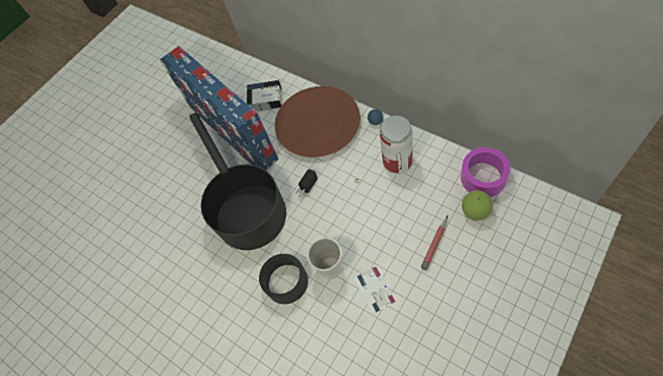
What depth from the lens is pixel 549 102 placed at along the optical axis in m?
1.364

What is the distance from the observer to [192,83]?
3.623ft

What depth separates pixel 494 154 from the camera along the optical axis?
107.6 centimetres

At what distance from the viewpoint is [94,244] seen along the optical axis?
3.852ft

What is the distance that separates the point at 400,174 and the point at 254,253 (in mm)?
377

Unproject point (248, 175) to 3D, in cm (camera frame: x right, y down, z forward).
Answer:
(-19.2, -3.0, 114.0)

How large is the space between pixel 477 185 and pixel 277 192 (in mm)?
430

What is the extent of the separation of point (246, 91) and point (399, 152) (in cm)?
50.1

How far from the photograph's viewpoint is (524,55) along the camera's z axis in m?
1.277

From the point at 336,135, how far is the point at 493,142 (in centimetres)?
71.5

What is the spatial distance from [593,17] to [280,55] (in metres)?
1.245

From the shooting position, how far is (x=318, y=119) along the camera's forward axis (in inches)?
48.98

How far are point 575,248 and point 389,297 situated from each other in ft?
1.301

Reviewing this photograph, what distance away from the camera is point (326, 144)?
47.29 inches

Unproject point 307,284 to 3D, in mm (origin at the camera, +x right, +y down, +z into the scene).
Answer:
(-51, 202, 1046)

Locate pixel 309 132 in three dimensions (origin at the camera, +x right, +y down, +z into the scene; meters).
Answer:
(-0.056, -0.139, 1.229)

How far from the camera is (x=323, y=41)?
175.5cm

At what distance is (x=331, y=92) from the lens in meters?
1.263
